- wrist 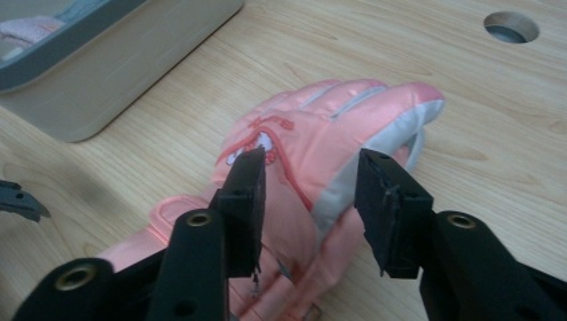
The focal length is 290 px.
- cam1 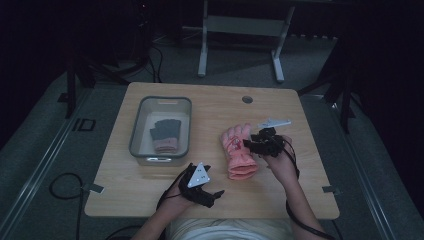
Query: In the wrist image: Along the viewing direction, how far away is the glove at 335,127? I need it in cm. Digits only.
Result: 14.1
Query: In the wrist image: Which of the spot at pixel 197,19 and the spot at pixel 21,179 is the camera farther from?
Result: spot at pixel 197,19
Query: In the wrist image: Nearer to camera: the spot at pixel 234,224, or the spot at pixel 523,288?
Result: spot at pixel 523,288
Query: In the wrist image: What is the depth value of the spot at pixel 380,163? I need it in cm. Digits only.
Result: 9.0
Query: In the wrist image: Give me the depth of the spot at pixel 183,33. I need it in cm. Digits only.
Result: 27.7
